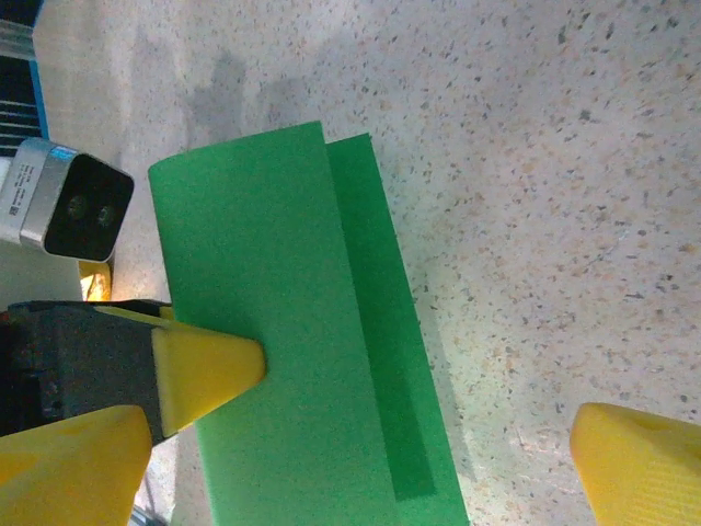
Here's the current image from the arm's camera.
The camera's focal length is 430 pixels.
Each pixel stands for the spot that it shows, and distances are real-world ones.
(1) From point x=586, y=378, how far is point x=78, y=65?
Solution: roughly 0.639 m
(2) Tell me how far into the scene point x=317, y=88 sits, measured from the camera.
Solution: 0.250 m, roughly.
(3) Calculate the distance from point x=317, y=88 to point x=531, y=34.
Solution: Around 0.124 m.
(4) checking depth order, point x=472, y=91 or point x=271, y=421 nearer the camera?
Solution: Point x=271, y=421.
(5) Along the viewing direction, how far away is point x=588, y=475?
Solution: It's about 0.088 m away.
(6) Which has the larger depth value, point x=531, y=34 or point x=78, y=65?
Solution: Point x=78, y=65 is the farther one.
